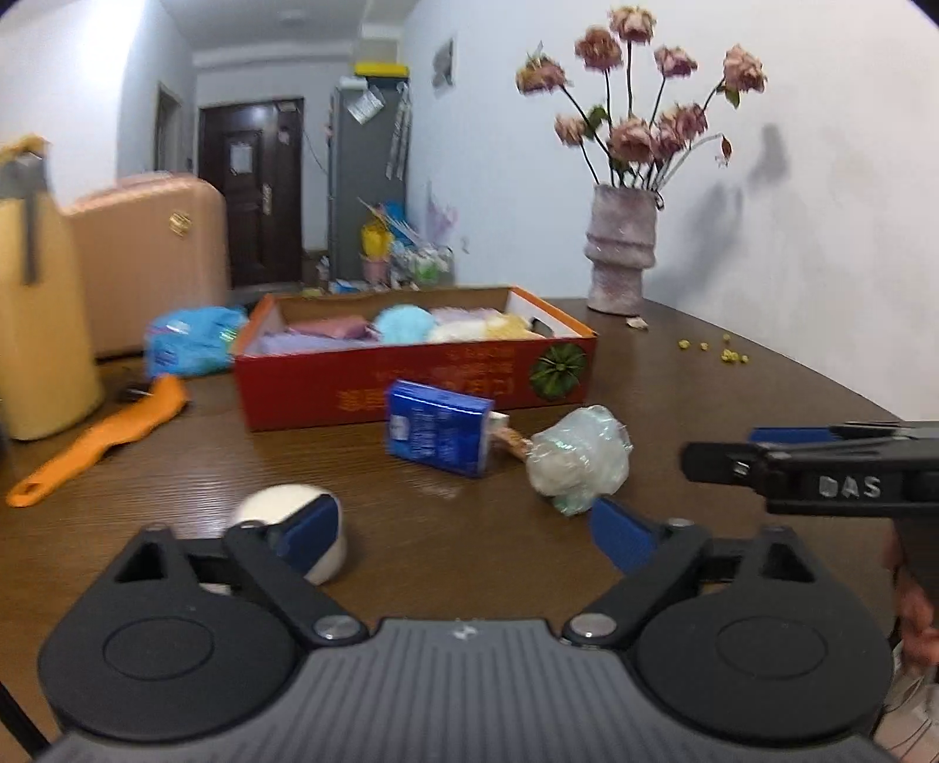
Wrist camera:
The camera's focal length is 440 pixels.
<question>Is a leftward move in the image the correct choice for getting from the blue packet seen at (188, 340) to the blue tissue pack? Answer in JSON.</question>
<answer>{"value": "no"}</answer>
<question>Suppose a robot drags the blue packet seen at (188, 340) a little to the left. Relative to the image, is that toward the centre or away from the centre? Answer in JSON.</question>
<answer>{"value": "away from the centre"}</answer>
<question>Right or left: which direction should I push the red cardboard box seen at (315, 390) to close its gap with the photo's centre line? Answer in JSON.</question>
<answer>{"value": "right"}</answer>
